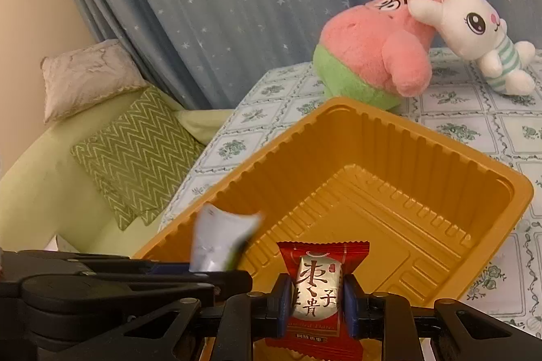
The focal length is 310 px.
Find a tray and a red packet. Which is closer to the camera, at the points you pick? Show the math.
Tray: pixel (356, 172), depth ≈ 31.4 cm
Red packet: pixel (315, 331), depth ≈ 12.6 cm
Depths: 12.6 < 31.4
Closer: red packet
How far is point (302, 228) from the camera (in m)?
0.289
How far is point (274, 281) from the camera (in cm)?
26.1
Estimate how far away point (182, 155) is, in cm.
102.0
